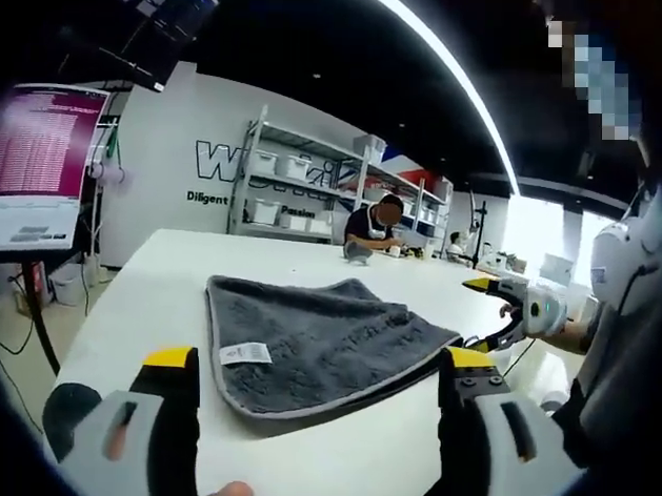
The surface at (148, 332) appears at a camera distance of 20.1 cm.
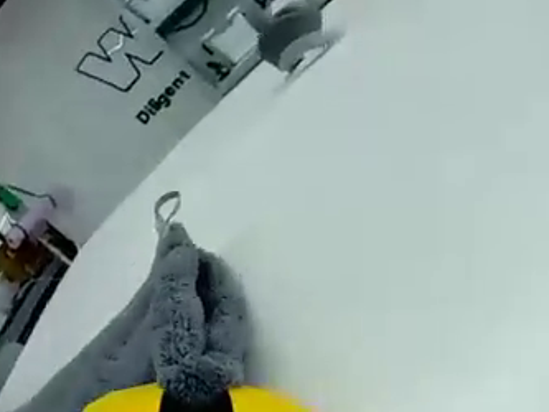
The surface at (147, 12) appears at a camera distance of 173.6 cm.
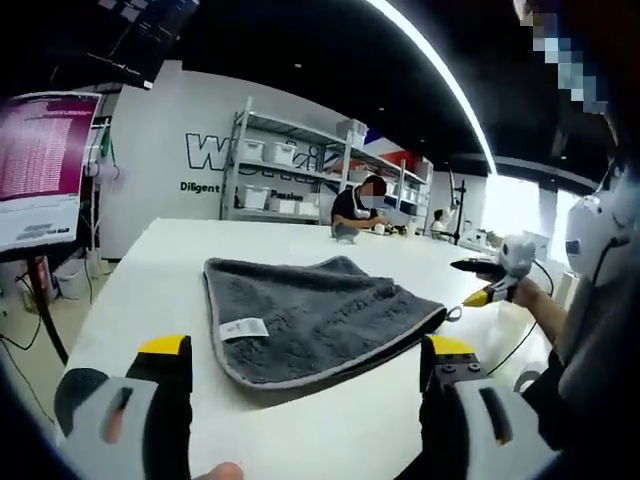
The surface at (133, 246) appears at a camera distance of 43.9 cm.
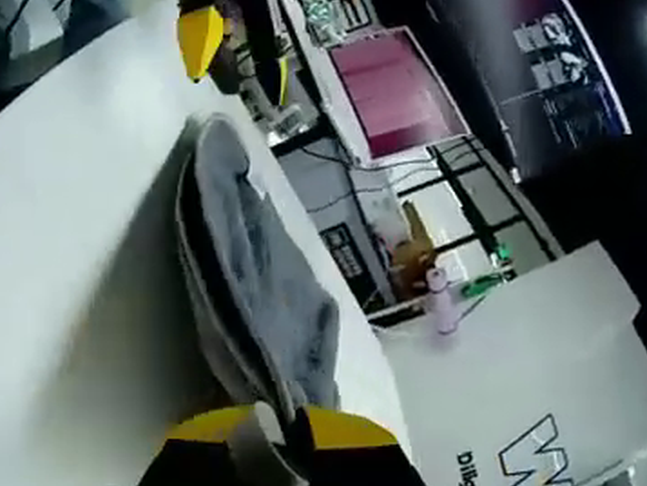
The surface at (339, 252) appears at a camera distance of 242.9 cm.
